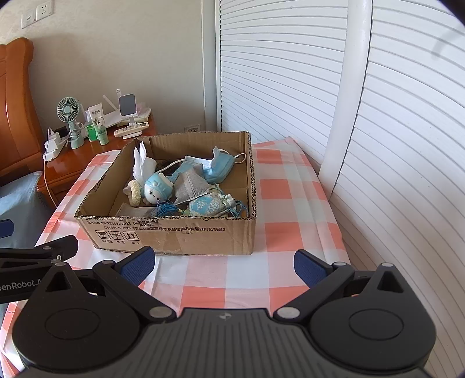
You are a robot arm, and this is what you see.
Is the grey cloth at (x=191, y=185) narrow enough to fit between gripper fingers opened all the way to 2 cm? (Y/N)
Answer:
N.
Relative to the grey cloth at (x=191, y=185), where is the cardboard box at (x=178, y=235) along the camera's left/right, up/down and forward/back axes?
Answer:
0.5 cm left, 6.8 cm down, 7.6 cm back.
